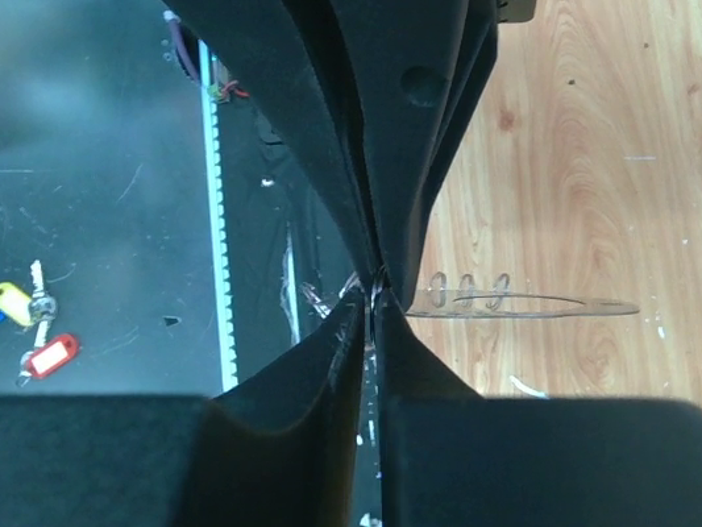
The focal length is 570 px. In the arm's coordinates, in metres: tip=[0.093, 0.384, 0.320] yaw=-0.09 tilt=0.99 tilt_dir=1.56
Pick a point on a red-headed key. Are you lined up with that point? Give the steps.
Red-headed key: pixel (54, 355)
Going straight down, the gripper lands at: (429, 296)
Gap right in the image ≈ -0.318 m
Gap up in the image ≈ -0.052 m
Image right, in the arm's axes = (cos(yaw), sin(yaw)) = (cos(-0.09), sin(-0.09)) = (0.996, -0.090)
Image up, in the arm's axes = (-sin(yaw), cos(yaw)) = (0.090, 0.996)
Move = gap right × image right + gap up × image up = -0.318 × (0.996, -0.090) + (-0.052) × (0.090, 0.996) = (-0.321, -0.023) m
Target = tip + move = (0.093, 0.384) + (-0.321, -0.023) = (-0.228, 0.361) m
Distance to move = √((-0.321)² + (-0.023)²) = 0.322 m
Lined up (within 0.02 m)? 0.322 ≥ 0.02, so no
